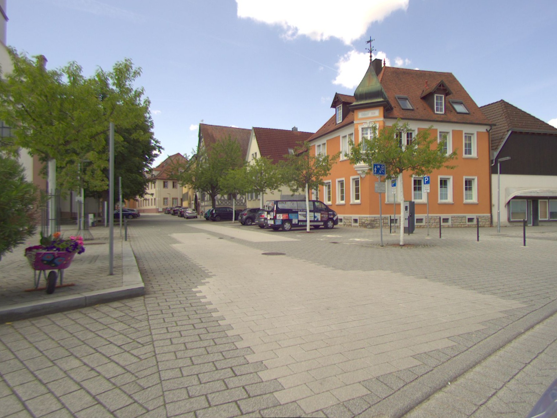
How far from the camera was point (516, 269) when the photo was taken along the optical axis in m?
7.95

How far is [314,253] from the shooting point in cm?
1114

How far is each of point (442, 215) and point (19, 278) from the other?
24810 millimetres

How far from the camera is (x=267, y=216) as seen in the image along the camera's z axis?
2265 cm

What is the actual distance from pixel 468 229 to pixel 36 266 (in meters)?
22.4

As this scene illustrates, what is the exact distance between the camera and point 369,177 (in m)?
23.8

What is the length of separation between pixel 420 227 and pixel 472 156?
7192 millimetres

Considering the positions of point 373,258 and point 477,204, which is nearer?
point 373,258

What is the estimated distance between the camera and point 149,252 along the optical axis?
1121 centimetres

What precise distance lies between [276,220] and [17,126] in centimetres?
1564

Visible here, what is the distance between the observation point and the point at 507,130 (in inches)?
1030

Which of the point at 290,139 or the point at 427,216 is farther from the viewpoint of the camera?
the point at 290,139

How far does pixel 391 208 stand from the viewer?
79.0ft

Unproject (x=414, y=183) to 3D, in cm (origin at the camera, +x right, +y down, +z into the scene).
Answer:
(974, -178, 2443)

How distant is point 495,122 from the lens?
83.4 ft

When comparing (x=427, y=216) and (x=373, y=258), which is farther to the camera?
(x=427, y=216)

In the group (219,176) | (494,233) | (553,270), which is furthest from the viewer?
(219,176)

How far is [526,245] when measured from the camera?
1266 cm

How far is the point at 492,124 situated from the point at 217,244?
23.2 metres

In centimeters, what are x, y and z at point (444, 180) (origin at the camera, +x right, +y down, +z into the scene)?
(1233, -199, 2514)

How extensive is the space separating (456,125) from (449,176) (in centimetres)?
368

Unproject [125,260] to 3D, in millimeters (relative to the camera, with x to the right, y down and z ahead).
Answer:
(-3788, 1223, 8753)

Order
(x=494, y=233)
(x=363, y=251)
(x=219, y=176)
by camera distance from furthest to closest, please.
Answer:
(x=219, y=176), (x=494, y=233), (x=363, y=251)
